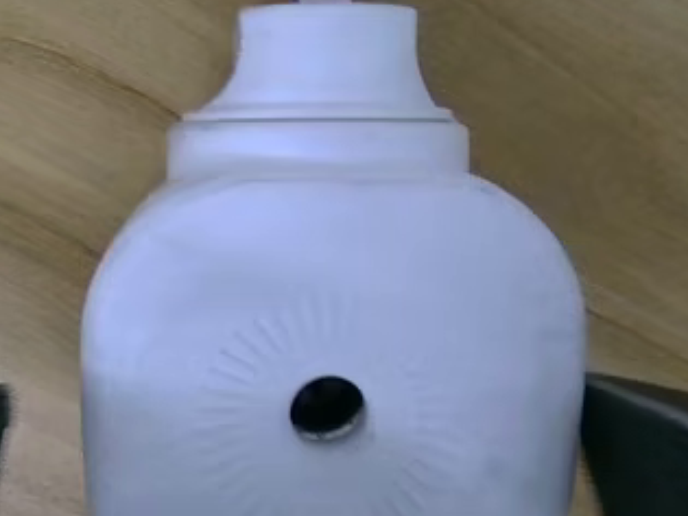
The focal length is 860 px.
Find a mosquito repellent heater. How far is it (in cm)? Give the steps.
Pixel: (333, 425)
Edge pixels: (103, 258), (566, 258)
Size in the image = 566 − 103 = 463 px
Real size ≈ 4.8 cm
Distance = focal length × real size ÷ size in the image = 860 × 4.8 ÷ 463 = 8.9 cm
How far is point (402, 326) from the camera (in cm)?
8.6
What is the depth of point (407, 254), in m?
0.085
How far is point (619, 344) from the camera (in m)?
0.126
